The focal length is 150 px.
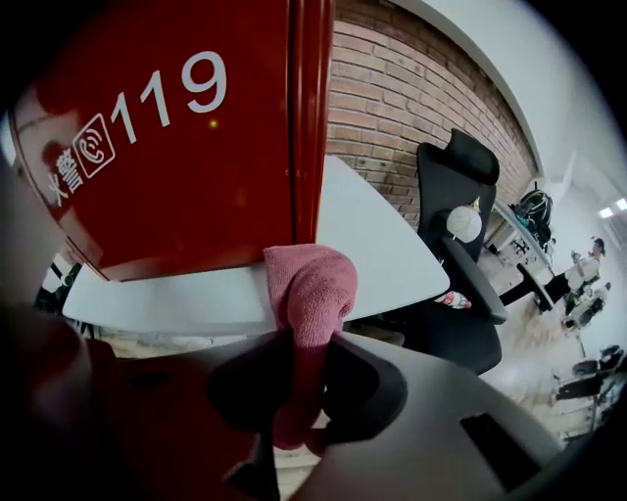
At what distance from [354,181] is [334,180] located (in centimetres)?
5.1

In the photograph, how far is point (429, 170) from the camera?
0.451m

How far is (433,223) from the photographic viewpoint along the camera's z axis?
19.41 inches

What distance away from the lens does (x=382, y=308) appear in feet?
0.474

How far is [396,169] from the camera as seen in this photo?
59.1cm

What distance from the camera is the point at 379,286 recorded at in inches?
6.39

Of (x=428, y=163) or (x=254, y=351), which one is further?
(x=428, y=163)

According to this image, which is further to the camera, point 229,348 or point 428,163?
point 428,163

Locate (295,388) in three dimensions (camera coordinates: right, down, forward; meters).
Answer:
(-0.011, 0.091, 0.081)

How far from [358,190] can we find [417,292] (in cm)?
25.5

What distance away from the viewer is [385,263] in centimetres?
18.3

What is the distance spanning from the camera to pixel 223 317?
13.6 cm

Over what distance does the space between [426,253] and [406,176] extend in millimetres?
654

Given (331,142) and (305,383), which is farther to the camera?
(331,142)

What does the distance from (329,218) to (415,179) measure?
731 millimetres

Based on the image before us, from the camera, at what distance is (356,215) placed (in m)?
0.251

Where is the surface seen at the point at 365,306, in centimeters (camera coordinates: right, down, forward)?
(5.7, 5.4, 14.6)
